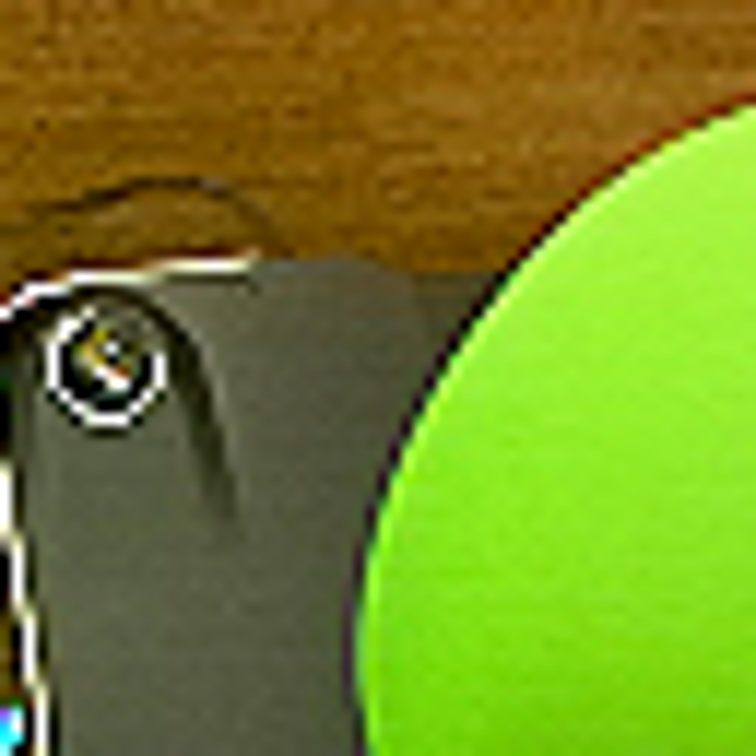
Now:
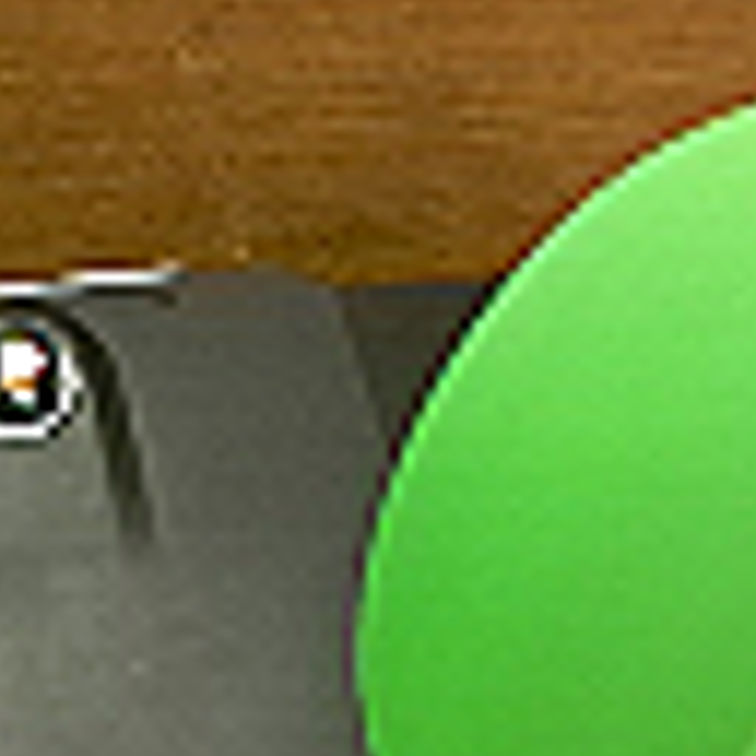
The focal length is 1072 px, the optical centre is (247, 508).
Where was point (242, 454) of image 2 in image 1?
[322, 441]
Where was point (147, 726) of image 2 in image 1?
[236, 704]
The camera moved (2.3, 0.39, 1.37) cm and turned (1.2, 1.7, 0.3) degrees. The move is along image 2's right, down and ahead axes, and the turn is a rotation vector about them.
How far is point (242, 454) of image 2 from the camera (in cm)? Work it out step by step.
Match in image 1: (322, 441)
Lens distortion: small
Corrected for the turn = (322, 441) rotated by (-1.2, -1.7, -0.3) degrees = (290, 463)
Disparity in x = 290 - 242 = 48 px
Pixels from centre = 290 - 247 = 43 px
Depth = (focal length * move right - pixels from centre * move ahead) / disparity = (1072 * 2.3 - 43 * 1.37) / 48 = (2465.6 - 58.91) / 48 = 2406.69 / 48 = 50.1 cm
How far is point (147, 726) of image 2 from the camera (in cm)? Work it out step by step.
Match in image 1: (236, 704)
Lens distortion: small
Corrected for the turn = (236, 704) rotated by (-1.2, -1.7, -0.3) degrees = (205, 728)
Disparity in x = 205 - 147 = 58 px
Pixels from centre = 205 - 247 = -42 px
Depth = (focal length * move right - pixels from centre * move ahead) / disparity = (1072 * 2.3 - (-42) * 1.37) / 58 = (2465.6 - (-57.54)) / 58 = 2523.14 / 58 = 43.5 cm
